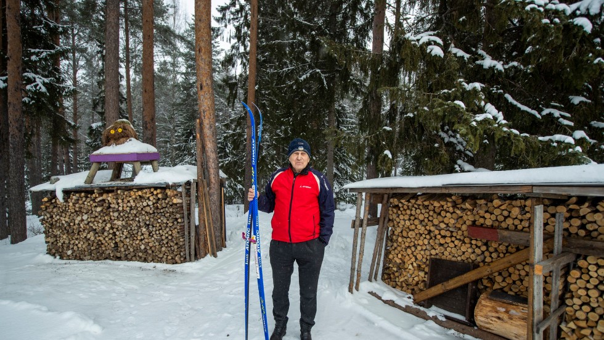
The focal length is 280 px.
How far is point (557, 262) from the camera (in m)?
2.52
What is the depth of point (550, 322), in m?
2.58
